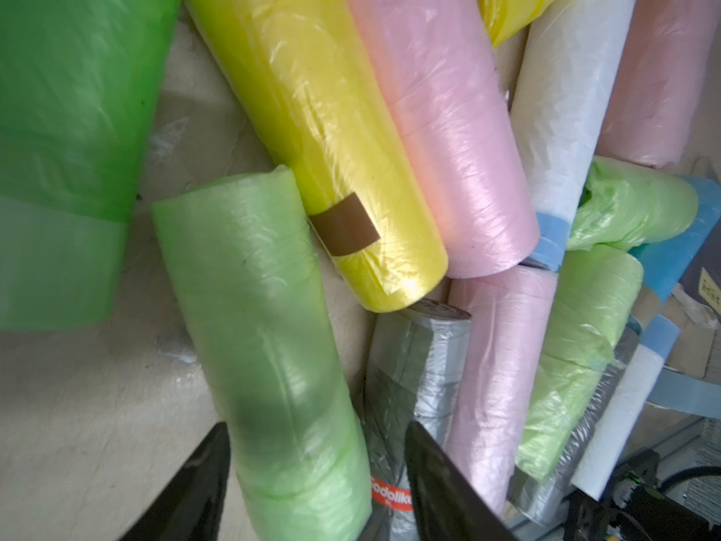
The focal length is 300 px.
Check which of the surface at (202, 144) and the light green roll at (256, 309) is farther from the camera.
the surface at (202, 144)

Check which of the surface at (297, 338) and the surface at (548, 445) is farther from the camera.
the surface at (548, 445)

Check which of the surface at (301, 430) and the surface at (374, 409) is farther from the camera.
the surface at (374, 409)

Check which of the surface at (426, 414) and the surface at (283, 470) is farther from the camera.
the surface at (426, 414)

